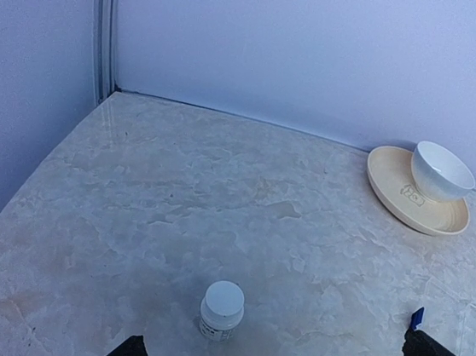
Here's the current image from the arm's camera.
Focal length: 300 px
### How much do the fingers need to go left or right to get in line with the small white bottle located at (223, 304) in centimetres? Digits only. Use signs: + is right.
-3.5

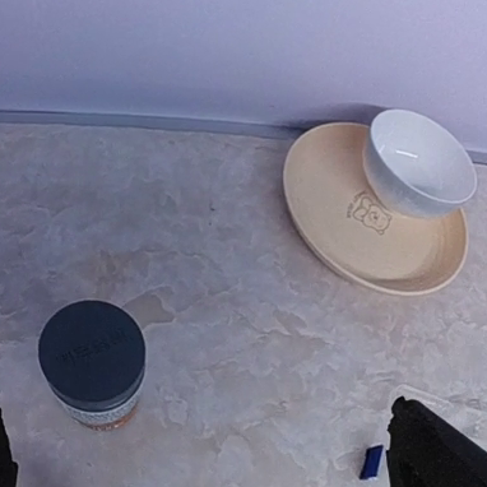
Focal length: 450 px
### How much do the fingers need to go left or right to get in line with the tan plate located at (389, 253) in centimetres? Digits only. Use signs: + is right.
+18.1

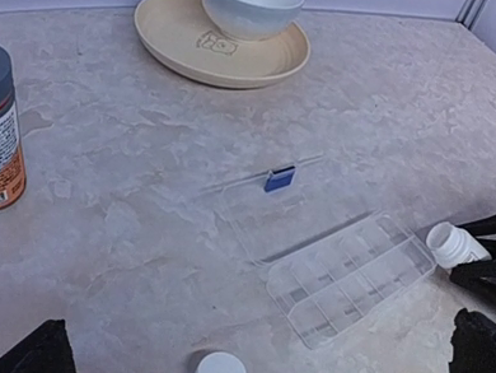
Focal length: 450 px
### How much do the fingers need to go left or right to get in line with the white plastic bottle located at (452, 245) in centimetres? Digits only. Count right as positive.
+14.3

